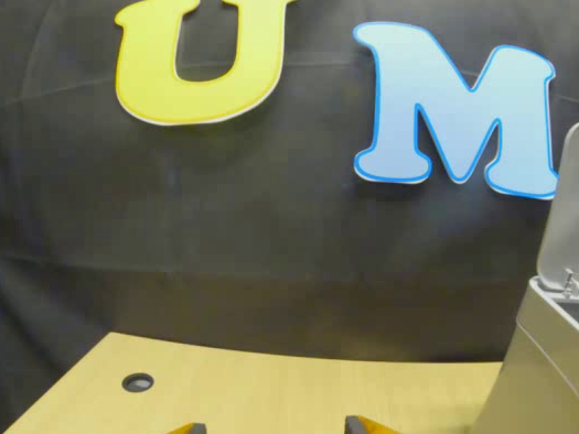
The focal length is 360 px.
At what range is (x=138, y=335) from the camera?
0.64m

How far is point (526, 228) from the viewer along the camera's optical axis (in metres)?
0.54

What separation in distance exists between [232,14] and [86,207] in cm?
47.2

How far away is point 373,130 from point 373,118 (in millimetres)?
22

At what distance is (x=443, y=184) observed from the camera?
1.760 ft

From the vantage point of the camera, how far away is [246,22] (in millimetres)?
503

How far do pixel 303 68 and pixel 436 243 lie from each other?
387 millimetres

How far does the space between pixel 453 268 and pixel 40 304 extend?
86.1cm

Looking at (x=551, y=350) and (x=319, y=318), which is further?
(x=319, y=318)

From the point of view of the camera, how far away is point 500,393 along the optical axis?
0.938 ft

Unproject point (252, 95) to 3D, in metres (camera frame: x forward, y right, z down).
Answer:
(0.520, -0.055, -0.217)

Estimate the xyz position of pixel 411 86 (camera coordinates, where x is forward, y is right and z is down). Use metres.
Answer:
(0.501, 0.191, -0.239)

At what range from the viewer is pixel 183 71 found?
0.53 metres

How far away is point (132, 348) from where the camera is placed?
24.48 inches

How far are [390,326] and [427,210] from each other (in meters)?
0.24

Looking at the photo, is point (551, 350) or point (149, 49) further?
point (149, 49)

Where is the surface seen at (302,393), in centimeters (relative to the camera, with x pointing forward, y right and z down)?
(52.6, 2.5, 33.6)

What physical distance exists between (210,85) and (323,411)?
0.62m

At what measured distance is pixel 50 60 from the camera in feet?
1.75

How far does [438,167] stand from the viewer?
1.748 ft
